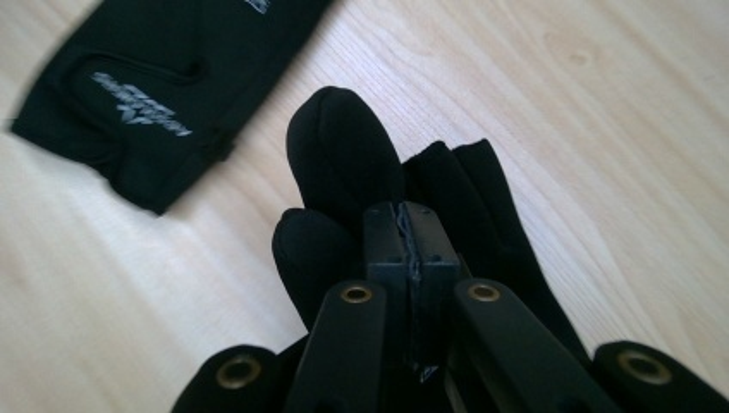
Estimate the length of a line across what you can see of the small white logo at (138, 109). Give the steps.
True size ≈ 1.6 cm
Endpoints: (129, 123), (147, 96)
Apparent size = √((147 − 129)² + (123 − 96)²) = 32 px
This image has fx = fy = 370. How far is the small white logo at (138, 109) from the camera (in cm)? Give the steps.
Depth = focal length × true size ÷ apparent size = 370 × 1.6 ÷ 32 = 18.5 cm
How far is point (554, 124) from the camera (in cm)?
20.7
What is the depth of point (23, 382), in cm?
17.3
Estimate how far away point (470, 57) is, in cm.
20.8
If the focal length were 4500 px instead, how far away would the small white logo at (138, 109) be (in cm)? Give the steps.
Depth = focal length × true size ÷ apparent size = 4500 × 1.6 ÷ 32 = 225.0 cm
